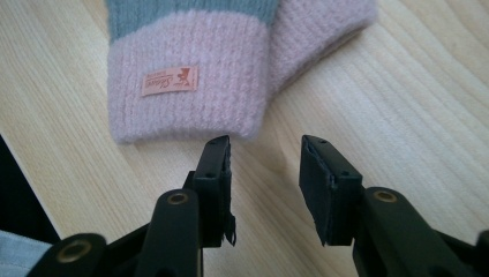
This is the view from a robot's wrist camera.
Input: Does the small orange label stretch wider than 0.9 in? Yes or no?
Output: No.
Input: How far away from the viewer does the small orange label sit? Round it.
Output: About 4 in.
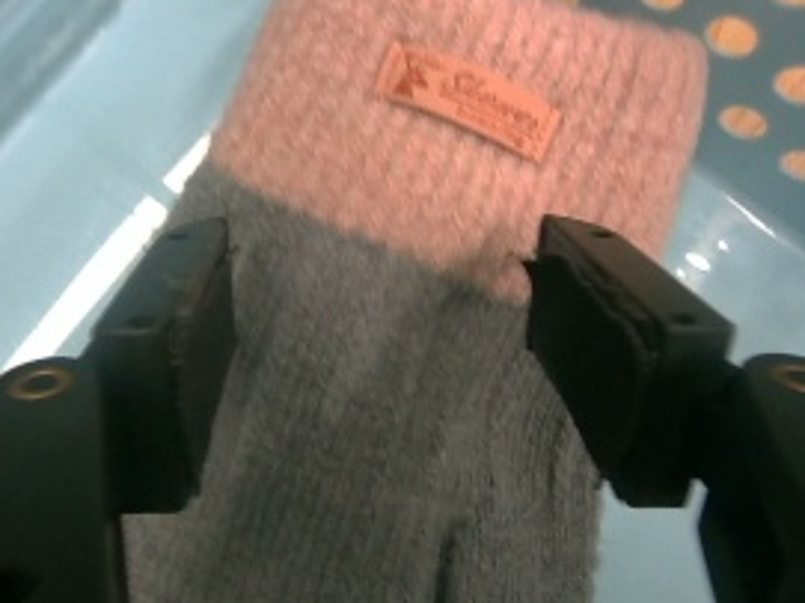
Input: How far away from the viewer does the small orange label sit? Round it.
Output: About 5 in.
